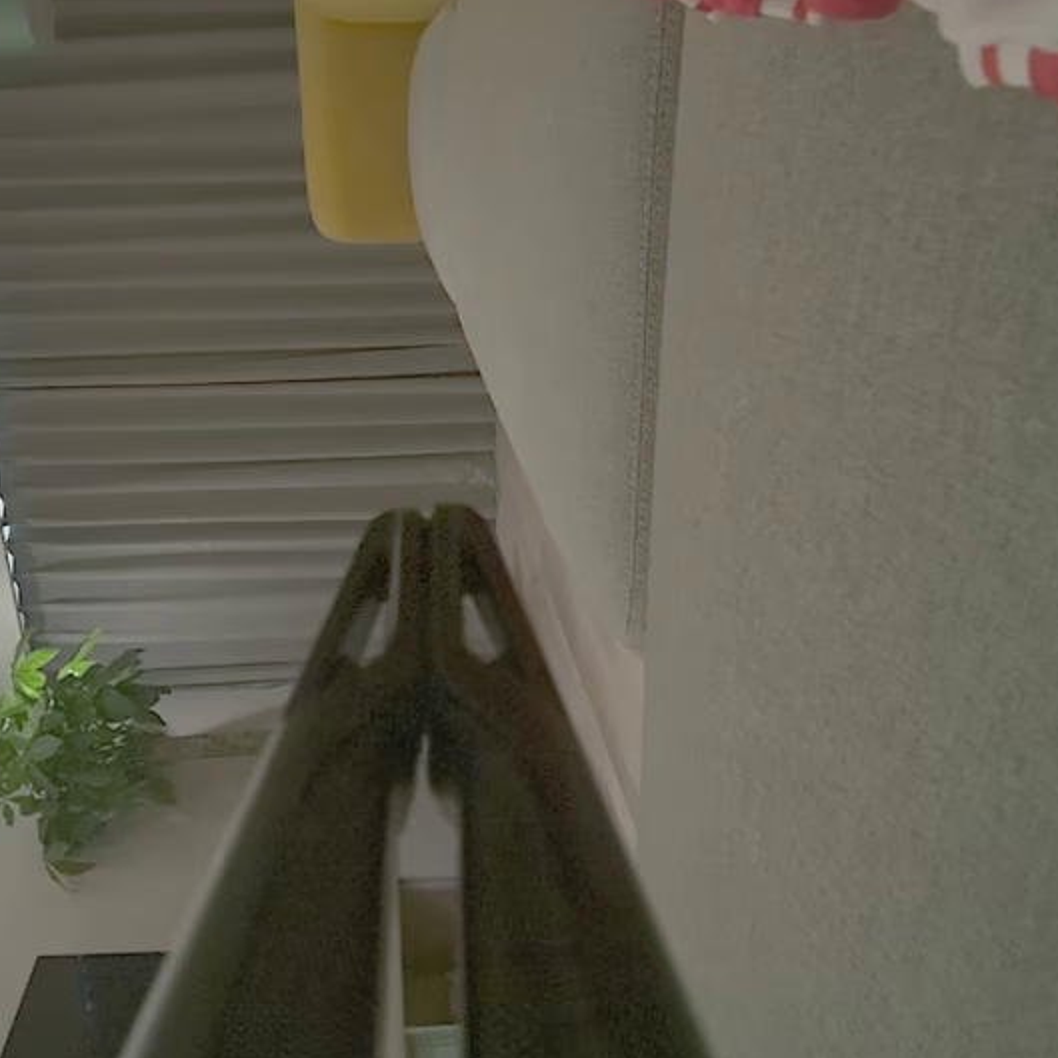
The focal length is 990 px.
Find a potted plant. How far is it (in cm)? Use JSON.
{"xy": [65, 743], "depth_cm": 329.8}
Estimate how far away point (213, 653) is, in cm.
420.4
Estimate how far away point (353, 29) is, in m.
2.554
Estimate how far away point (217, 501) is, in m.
3.954
